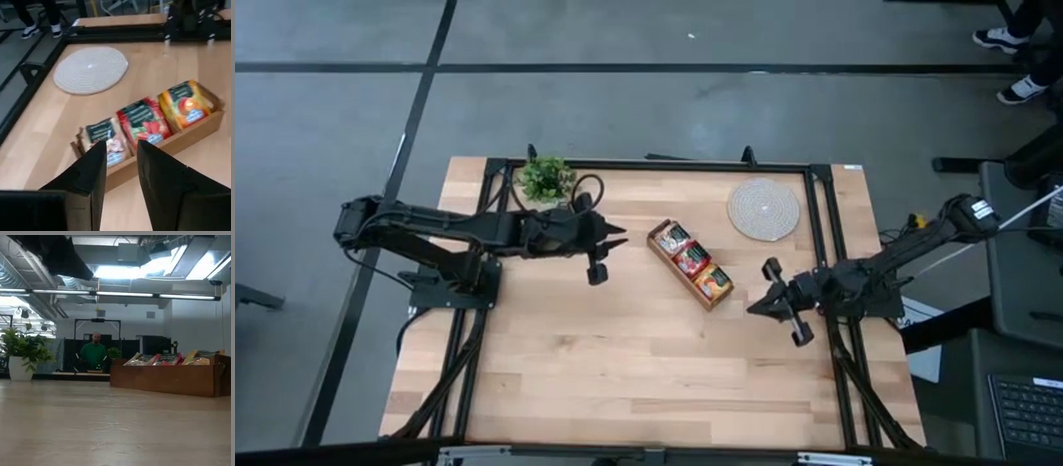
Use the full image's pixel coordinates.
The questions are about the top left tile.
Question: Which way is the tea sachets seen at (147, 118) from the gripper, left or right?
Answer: right

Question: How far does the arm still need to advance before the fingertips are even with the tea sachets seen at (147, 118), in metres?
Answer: 0.217

